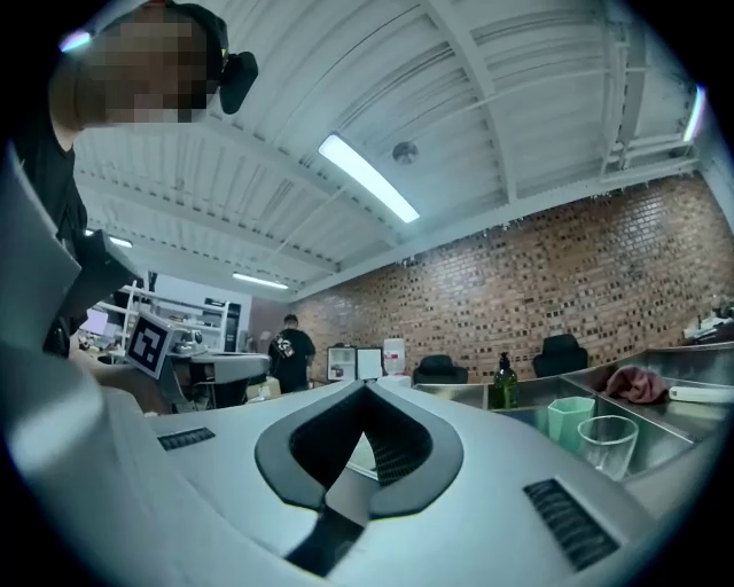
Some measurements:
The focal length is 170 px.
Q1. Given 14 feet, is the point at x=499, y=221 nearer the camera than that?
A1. Yes.

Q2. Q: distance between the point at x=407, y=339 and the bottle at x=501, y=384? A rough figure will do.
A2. Around 8 feet.

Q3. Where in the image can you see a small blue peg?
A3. Not in this picture.

